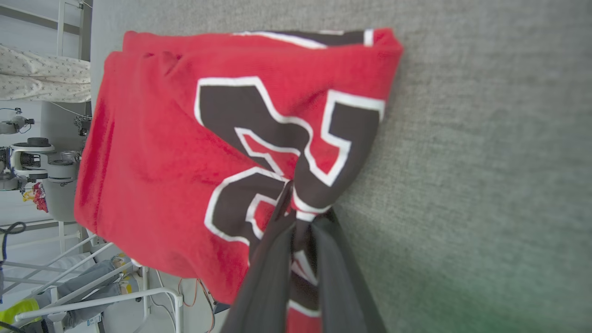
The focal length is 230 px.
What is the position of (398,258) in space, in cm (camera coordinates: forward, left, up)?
(6.8, -3.1, -2.9)

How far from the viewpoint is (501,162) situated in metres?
0.049

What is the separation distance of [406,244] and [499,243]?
0.022 metres

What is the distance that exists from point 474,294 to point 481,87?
0.052 m

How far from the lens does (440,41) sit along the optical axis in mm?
51

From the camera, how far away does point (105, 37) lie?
0.205 metres

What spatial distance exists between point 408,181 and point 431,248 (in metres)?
0.020

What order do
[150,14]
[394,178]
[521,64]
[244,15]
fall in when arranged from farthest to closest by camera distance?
[150,14], [244,15], [394,178], [521,64]

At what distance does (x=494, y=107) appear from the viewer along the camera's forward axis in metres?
0.048

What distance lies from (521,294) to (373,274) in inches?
1.49

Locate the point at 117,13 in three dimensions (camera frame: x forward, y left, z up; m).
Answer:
(0.175, 0.144, 0.122)

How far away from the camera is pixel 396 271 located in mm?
70

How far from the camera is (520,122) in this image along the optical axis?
4.5 cm

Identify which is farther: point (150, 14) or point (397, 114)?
point (150, 14)

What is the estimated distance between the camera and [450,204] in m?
0.057

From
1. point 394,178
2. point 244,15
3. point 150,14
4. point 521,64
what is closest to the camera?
point 521,64

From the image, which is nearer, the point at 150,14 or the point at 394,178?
the point at 394,178

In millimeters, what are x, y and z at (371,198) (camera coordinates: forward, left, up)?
(70, -23, -10)

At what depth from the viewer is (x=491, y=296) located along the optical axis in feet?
0.181

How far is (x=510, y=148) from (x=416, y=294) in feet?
0.158

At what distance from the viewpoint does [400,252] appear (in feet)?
0.222
